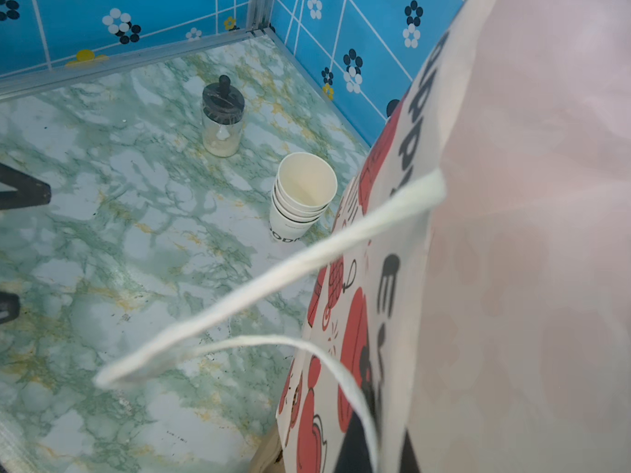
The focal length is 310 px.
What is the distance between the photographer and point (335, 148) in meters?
0.70

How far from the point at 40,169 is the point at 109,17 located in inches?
11.59

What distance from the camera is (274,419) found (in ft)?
1.56

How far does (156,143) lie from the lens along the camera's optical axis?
1.940 feet

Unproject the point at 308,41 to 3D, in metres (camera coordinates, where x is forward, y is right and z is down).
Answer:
(0.745, -0.011, -0.439)

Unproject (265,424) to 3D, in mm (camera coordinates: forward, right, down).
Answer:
(472, -66, 254)

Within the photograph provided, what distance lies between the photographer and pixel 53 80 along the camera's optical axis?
1.927 feet

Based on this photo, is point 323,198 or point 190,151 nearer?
point 323,198

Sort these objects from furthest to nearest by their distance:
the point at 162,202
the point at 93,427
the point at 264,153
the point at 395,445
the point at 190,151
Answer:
the point at 264,153, the point at 190,151, the point at 162,202, the point at 93,427, the point at 395,445

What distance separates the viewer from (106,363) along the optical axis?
45.9 cm

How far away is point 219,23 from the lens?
768 millimetres

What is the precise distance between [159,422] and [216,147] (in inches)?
15.79

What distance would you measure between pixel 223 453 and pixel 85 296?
272mm

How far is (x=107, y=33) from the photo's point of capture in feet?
2.11

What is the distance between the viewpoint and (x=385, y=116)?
2.258ft

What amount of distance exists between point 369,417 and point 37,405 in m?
0.50

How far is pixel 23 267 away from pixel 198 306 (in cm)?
20.9

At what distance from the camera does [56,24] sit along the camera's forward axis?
1.926 ft

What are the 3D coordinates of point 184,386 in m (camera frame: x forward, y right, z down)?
(0.467, -0.172, 0.192)

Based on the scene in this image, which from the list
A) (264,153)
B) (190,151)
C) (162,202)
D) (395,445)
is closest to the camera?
(395,445)

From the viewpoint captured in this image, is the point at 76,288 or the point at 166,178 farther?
the point at 166,178

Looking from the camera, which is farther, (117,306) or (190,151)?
(190,151)

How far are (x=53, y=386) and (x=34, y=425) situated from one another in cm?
3.7
